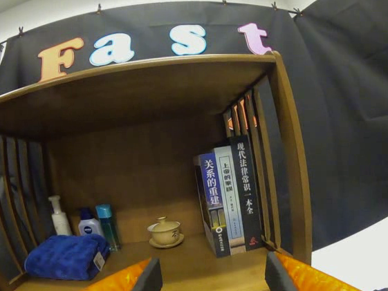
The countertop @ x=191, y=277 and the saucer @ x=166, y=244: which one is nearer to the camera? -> countertop
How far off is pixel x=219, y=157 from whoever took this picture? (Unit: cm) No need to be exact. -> 47
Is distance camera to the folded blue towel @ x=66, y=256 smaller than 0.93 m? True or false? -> true
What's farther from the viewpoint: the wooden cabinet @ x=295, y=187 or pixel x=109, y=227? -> pixel x=109, y=227
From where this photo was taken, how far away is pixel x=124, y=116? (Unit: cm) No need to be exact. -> 55
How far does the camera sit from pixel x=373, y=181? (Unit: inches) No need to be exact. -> 40
